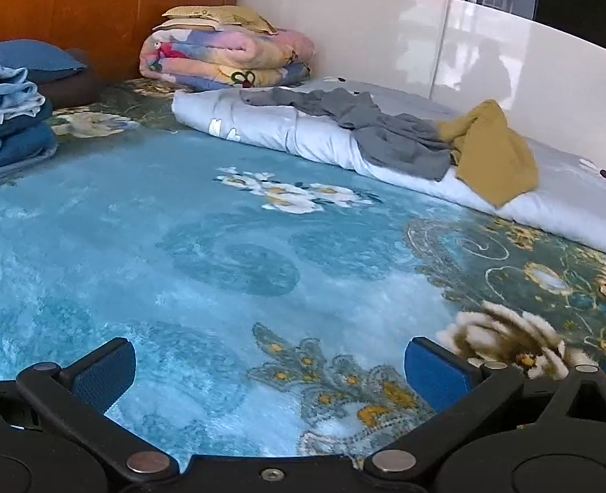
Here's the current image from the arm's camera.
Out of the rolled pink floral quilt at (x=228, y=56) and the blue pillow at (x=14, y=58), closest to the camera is the blue pillow.
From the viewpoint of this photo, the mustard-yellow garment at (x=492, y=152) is 63.5 cm away.
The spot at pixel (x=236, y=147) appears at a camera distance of 74.6 cm.
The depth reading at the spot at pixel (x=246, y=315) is 31.8 cm.
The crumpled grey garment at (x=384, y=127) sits 66.8 cm from the camera.
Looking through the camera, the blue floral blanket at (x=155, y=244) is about 39.4 cm away.
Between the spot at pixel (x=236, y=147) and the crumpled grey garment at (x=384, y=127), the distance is 27.0 cm.
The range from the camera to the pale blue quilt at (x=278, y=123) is 74.0 cm.
